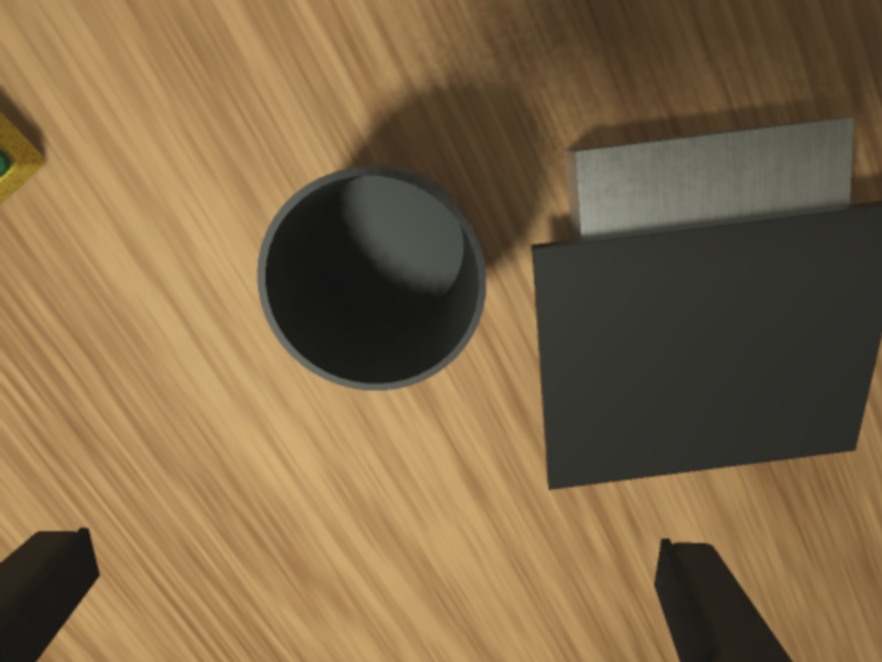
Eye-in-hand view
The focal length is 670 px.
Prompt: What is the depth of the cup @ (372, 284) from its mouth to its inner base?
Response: approx. 70 mm

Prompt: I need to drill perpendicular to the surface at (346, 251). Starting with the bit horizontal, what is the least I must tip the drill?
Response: approx. 90°

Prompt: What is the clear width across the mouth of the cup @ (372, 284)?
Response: approx. 64 mm

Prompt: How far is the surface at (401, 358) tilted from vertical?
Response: approx. 2°

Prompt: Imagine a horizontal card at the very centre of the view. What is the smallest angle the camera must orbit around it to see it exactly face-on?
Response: approx. 17°

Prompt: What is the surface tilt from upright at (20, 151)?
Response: approx. 0°

